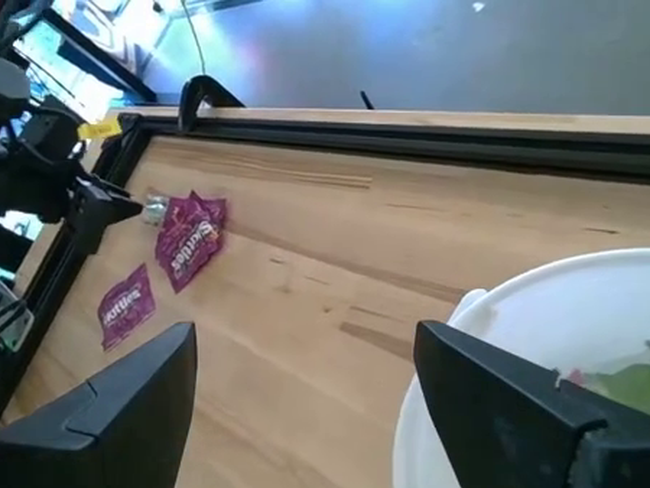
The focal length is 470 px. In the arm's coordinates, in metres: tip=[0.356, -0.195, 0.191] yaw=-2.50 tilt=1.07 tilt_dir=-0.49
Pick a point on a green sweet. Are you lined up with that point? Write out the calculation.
Green sweet: at (630, 389)
Where the gripper would land if lowered vertically: (523, 454)
Gap right in the image ~ 0.055 m
Gap up in the image ~ 0.015 m
Image right, in the arm's axes = (cos(yaw), sin(yaw)) = (cos(-2.50), sin(-2.50)) = (-0.801, -0.598)
Image up, in the arm's axes = (-sin(yaw), cos(yaw)) = (0.598, -0.801)
Move = gap right * image right + gap up * image up = 0.055 * (-0.801, -0.598) + 0.015 * (0.598, -0.801) = (-0.035, -0.045) m
New position = tip + move = (0.356, -0.195) + (-0.035, -0.045) = (0.321, -0.240) m
Length of the move = sqrt((-0.035)**2 + (-0.045)**2) = 0.057 m
Lined up (within 0.02 m)? 0.057 >= 0.02, so no
